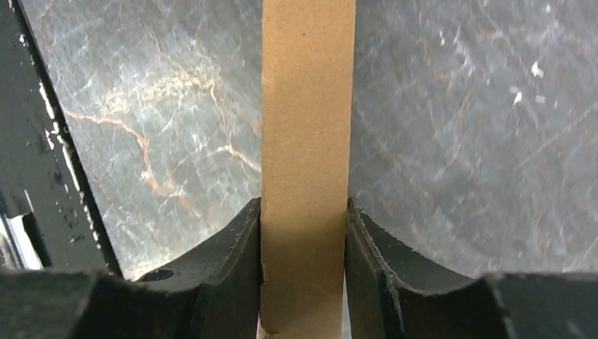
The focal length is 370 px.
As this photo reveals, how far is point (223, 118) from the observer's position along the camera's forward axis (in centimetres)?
27.4

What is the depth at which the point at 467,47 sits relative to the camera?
10.62 inches

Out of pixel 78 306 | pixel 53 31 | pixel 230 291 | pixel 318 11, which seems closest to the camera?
pixel 78 306

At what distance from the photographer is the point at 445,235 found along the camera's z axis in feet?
0.92

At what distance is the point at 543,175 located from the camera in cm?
27.8

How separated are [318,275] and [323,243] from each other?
0.039 ft

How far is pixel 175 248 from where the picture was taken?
11.10 inches

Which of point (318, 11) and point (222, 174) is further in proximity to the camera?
point (222, 174)

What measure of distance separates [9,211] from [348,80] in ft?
0.94

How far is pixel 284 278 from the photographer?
0.13 metres

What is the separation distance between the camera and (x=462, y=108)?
273 millimetres

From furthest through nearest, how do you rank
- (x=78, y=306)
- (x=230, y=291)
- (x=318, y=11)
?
1. (x=318, y=11)
2. (x=230, y=291)
3. (x=78, y=306)

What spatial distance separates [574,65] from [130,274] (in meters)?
0.38

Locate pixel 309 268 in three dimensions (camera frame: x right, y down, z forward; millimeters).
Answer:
(4, 35, 129)

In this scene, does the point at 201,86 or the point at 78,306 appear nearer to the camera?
the point at 78,306

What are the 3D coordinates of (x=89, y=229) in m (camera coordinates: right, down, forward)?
(-0.159, 0.045, 0.280)

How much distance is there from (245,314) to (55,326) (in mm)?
74

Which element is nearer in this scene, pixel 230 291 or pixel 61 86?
pixel 230 291

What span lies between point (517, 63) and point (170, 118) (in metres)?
0.27

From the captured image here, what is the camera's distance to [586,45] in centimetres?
27.0

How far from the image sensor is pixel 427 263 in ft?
0.27

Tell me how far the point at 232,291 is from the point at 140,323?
4.0 centimetres

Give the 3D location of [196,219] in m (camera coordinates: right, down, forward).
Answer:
(-0.077, 0.038, 0.280)
